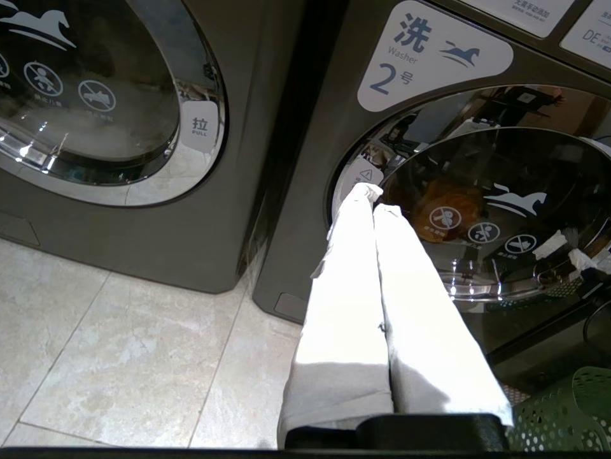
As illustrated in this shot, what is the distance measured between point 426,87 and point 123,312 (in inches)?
37.32

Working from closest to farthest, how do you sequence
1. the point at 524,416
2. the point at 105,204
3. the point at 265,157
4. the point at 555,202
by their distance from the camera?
1. the point at 555,202
2. the point at 265,157
3. the point at 105,204
4. the point at 524,416

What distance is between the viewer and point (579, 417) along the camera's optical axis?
0.848m

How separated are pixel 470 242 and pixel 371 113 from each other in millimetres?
349

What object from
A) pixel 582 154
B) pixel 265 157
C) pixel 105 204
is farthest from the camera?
pixel 105 204

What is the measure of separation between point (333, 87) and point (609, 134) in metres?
0.387

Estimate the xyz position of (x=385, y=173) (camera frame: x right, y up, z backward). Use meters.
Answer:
(0.132, 0.092, -0.681)

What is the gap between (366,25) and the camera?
0.517 meters

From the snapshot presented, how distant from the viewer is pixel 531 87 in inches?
20.13

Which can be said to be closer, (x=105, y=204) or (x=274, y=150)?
(x=274, y=150)

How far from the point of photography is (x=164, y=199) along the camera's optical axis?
2.843 ft

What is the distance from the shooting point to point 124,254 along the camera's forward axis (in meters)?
1.084

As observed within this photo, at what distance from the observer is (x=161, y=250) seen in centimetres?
103.9

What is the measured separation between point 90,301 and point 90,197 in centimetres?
35.9

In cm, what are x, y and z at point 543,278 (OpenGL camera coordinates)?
(49.2, -10.2, -82.2)

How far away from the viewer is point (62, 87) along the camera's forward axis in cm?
70.6

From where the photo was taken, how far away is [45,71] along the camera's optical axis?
689 millimetres

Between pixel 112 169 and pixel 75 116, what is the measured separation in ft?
0.404

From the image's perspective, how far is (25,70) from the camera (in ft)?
2.278

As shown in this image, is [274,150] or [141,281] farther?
[141,281]

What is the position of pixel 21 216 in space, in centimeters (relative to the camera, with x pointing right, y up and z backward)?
(-66.9, 3.1, -102.9)

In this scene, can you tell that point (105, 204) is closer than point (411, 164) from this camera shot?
No

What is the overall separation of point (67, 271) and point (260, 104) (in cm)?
81.1
